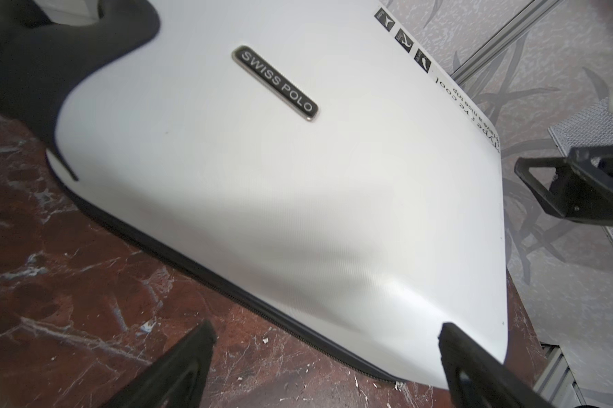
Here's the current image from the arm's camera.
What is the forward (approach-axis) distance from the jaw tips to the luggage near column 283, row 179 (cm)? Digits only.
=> 5.8
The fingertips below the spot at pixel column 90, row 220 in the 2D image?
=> yes
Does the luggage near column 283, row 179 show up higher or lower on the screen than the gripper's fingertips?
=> higher
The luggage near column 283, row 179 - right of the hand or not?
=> no
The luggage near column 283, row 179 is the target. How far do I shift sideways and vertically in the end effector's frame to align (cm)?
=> left by 2.2, up by 4.3
